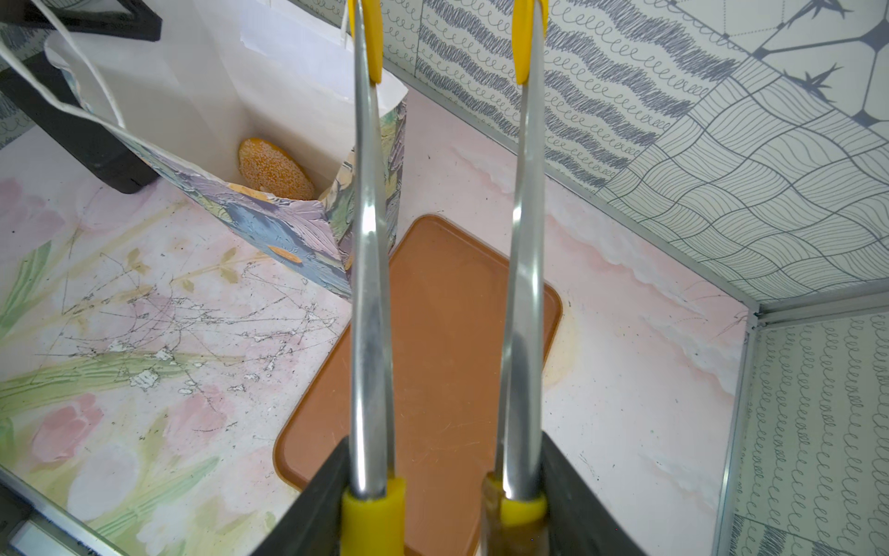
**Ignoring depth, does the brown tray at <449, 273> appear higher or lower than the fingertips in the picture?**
Higher.

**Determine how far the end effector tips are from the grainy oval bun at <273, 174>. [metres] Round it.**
Roughly 0.39 m.

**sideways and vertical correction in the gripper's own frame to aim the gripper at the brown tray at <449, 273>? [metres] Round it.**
0.01 m right / 0.13 m down.

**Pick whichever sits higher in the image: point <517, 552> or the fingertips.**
The fingertips.

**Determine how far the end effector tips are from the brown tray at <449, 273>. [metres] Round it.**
Roughly 0.39 m.

